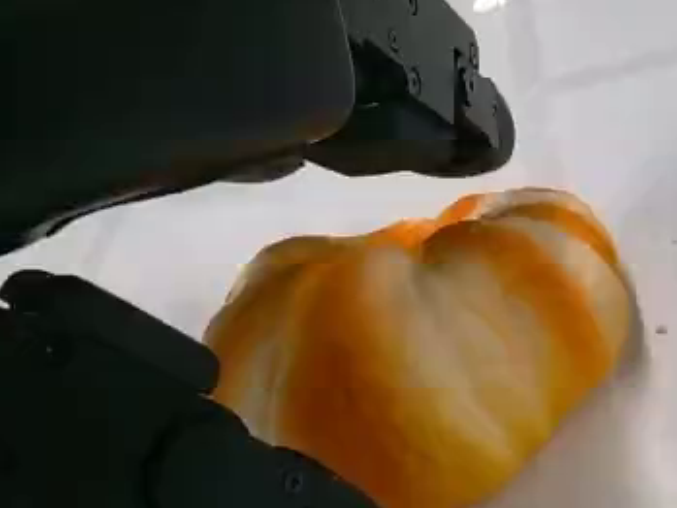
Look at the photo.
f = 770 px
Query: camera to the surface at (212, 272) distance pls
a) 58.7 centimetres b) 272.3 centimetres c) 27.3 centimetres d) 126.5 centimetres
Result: c
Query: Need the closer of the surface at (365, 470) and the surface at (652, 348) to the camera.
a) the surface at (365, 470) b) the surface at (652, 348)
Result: a
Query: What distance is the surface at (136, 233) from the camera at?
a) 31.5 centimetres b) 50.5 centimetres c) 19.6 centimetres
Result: a
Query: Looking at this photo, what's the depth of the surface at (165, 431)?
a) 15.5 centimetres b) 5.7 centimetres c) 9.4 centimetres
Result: c
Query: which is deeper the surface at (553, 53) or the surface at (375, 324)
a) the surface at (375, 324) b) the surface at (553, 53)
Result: b
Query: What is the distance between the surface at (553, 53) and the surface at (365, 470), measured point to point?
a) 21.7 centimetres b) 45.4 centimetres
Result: a
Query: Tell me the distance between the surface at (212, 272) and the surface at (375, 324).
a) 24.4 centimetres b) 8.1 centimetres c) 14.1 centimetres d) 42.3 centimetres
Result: c
